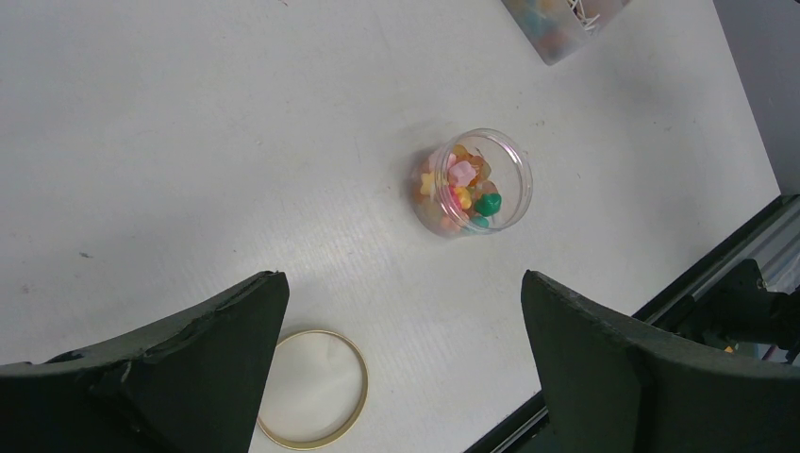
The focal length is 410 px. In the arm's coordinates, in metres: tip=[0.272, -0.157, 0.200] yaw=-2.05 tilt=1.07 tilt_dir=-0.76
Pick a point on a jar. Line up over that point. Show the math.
Jar: pixel (474, 178)
Going straight down, the gripper lands at: (298, 280)
Gap right in the picture ≈ 0.127 m
Gap up in the picture ≈ 0.082 m
Picture right, in the arm's axes = (cos(yaw), sin(yaw)) = (cos(-2.05), sin(-2.05)) = (-0.461, -0.887)
Picture up, in the arm's axes = (-sin(yaw), cos(yaw)) = (0.887, -0.461)
Move = gap right × picture right + gap up × picture up = 0.127 × (-0.461, -0.887) + 0.082 × (0.887, -0.461) = (0.014, -0.150) m
Target = tip + move = (0.272, -0.157) + (0.014, -0.150) = (0.286, -0.307) m
Length of the move = √(0.014² + (-0.150)²) = 0.151 m
Lined up already (within 0.02 m)? 0.151 ≥ 0.02, so no
